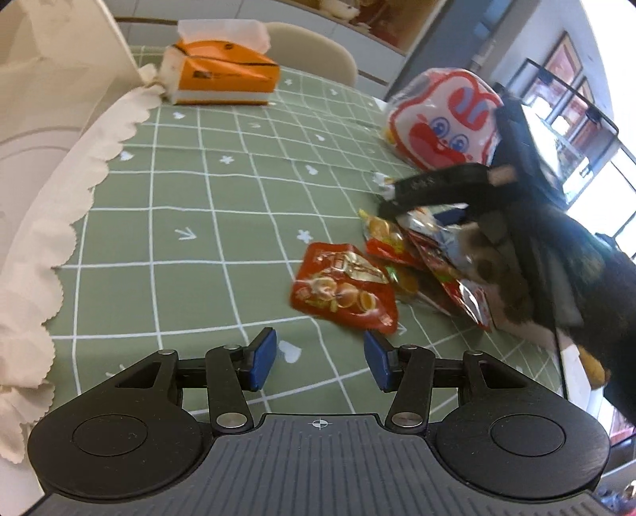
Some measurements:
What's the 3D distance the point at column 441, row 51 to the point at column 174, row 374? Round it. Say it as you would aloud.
three hundred thirty-two centimetres

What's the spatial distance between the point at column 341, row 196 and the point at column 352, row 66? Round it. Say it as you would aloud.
seventy-one centimetres

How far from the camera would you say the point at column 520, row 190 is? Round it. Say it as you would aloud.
sixteen centimetres

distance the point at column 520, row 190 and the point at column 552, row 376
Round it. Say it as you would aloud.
thirty-one centimetres

